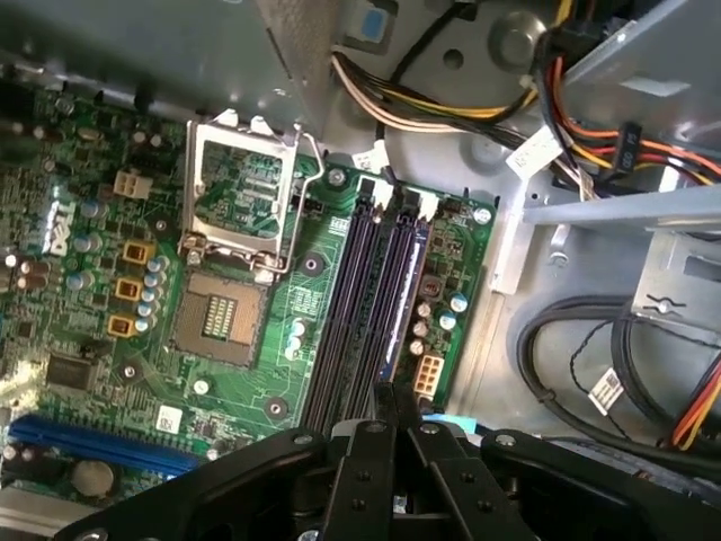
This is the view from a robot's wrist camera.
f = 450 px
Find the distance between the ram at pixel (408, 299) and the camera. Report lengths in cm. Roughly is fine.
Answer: 20
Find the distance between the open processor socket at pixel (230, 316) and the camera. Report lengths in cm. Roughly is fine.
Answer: 22
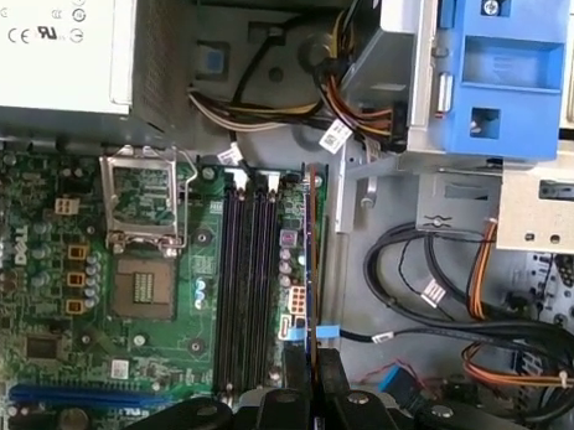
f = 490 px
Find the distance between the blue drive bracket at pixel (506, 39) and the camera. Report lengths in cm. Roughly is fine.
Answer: 18
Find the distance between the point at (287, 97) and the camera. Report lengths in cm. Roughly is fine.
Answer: 34
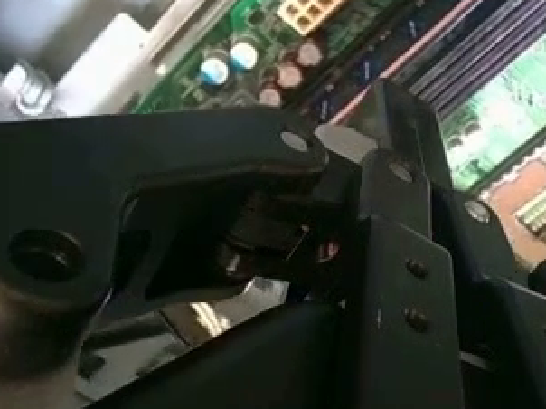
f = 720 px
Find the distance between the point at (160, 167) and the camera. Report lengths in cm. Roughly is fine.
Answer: 9
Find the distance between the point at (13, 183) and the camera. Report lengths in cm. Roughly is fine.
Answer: 8
